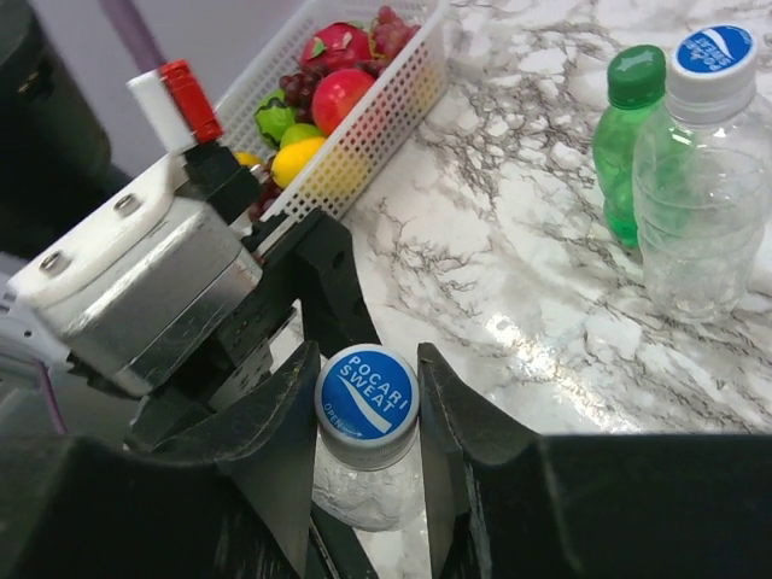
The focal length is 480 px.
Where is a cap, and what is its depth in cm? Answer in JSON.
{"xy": [366, 401], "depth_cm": 12.3}
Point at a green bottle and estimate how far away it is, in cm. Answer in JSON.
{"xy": [636, 69], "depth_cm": 25.8}
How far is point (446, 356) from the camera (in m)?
0.416
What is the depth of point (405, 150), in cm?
56.4
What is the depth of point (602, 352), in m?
0.355
